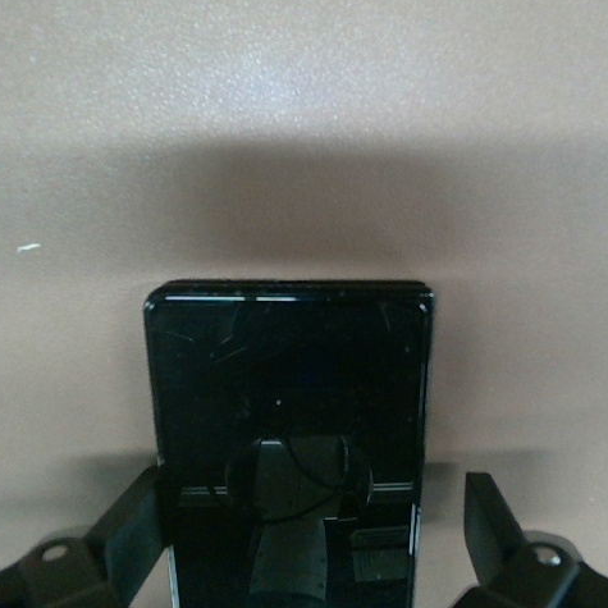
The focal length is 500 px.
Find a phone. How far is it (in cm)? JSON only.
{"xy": [289, 384], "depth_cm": 12.2}
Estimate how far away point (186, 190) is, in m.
0.119
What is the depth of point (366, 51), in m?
0.112
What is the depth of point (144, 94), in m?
0.112
